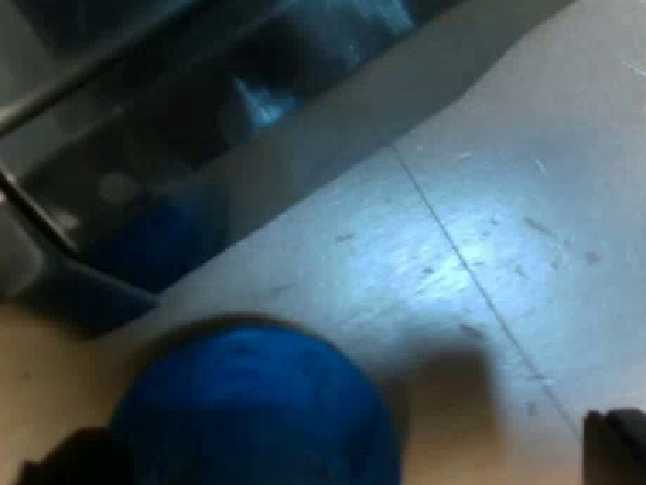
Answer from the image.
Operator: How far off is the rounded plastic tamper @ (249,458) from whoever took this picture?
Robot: Approximately 0.107 metres.
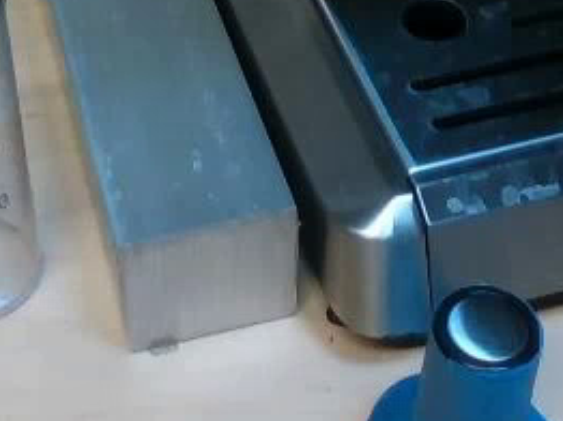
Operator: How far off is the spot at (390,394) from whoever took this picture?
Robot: Approximately 0.360 metres.
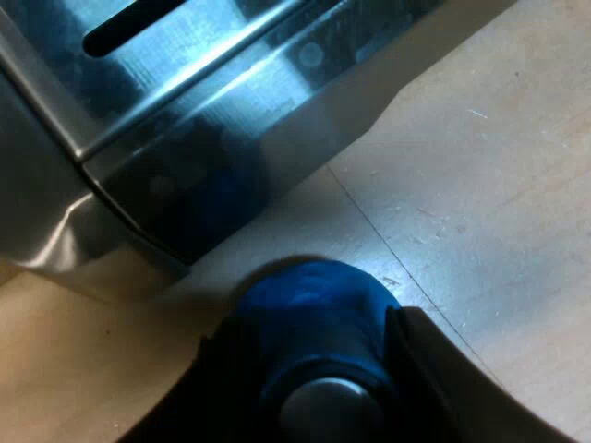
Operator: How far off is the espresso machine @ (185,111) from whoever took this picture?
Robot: Approximately 0.099 metres.
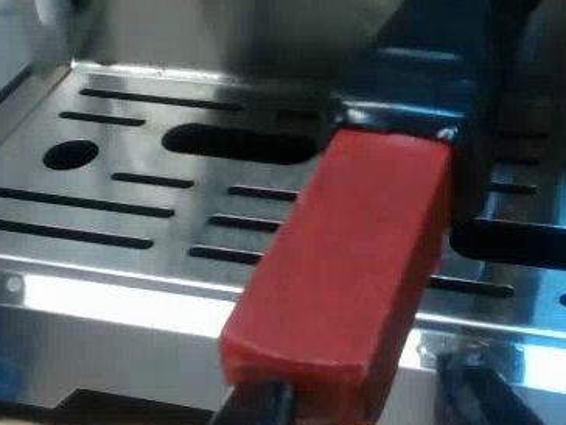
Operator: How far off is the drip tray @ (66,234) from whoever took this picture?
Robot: Approximately 0.306 metres.
